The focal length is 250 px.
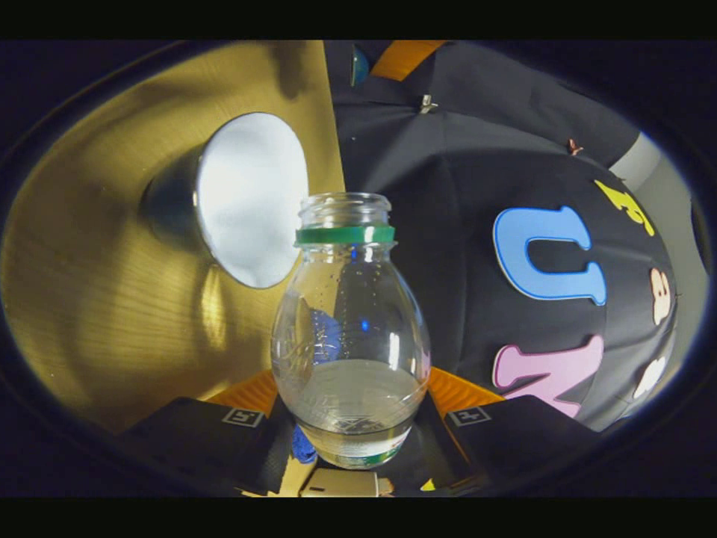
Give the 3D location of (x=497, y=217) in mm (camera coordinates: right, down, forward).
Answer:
(363, -160, 560)

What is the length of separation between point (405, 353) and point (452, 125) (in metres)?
0.734

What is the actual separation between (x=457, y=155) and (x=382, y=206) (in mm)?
670

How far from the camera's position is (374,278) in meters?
0.087

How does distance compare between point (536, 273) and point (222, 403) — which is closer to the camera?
point (222, 403)

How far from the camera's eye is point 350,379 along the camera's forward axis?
0.264ft

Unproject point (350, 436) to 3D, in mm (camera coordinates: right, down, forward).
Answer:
(-2, 79, 80)

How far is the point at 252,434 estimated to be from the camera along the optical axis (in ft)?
0.189

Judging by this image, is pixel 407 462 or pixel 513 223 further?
pixel 513 223

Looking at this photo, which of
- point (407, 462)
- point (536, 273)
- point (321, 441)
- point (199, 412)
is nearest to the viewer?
point (199, 412)

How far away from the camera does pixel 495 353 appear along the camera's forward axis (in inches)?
17.67

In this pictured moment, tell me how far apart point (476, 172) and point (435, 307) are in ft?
1.419

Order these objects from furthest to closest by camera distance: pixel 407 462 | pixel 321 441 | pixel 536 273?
pixel 536 273
pixel 407 462
pixel 321 441

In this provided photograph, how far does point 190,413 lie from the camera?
0.198 feet

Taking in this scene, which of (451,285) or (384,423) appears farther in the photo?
(451,285)

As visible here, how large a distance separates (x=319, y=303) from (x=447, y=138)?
72.2 cm

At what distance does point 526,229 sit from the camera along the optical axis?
54.0 cm

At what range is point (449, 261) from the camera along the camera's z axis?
587mm

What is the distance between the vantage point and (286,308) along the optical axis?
0.290ft

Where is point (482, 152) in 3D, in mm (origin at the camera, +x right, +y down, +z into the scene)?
(351, -385, 564)

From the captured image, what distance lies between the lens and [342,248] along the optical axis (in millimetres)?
84

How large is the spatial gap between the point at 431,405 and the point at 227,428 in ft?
0.279
